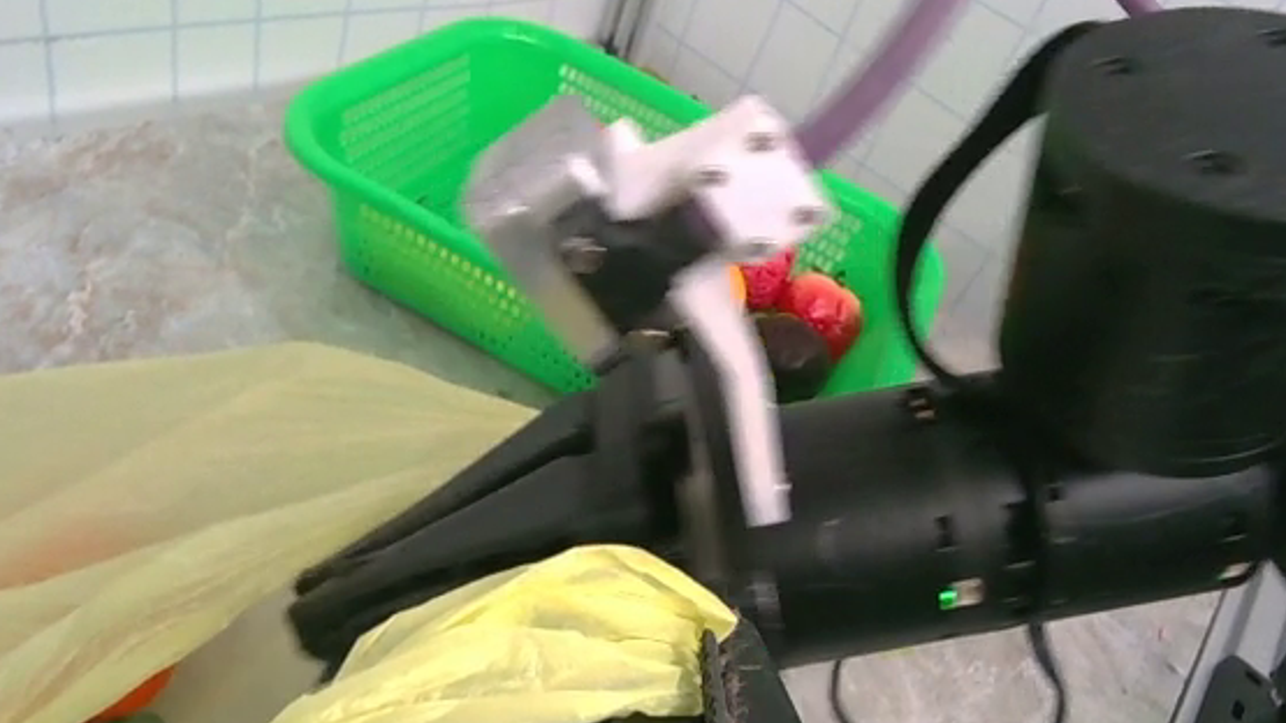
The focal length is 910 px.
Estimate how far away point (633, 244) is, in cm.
14.5
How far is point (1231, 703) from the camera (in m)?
0.528
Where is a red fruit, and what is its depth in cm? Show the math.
Position in the image: (823, 302)
Edge pixels: (792, 279), (856, 337)
Span in the image = sqrt((856 - 792)**2 + (337 - 279)**2) = 86 px
True span ~ 5.8 cm
Distance = focal length * true span / span in the image = 910 * 5.8 / 86 = 61.4 cm
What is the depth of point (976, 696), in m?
0.481
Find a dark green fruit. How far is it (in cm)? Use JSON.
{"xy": [798, 355], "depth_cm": 55.0}
